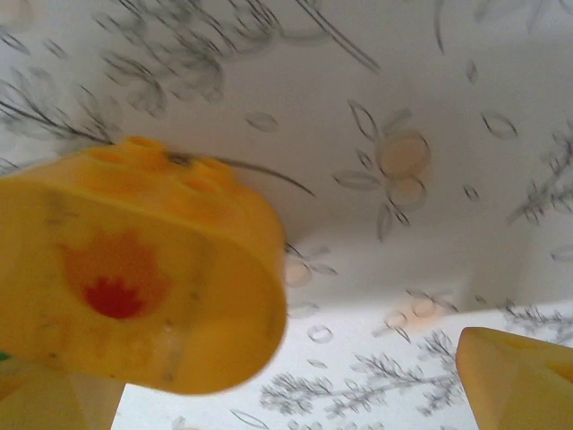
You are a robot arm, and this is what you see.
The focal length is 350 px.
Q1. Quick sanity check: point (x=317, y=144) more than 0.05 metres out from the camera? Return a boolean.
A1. true

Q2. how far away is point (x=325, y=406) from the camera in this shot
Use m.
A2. about 0.116 metres

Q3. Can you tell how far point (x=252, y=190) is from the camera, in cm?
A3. about 8.8 centimetres

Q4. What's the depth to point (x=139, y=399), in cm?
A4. about 11.3 centimetres

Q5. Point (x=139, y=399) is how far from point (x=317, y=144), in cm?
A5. about 9.9 centimetres

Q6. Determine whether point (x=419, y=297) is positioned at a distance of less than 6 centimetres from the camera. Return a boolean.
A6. false

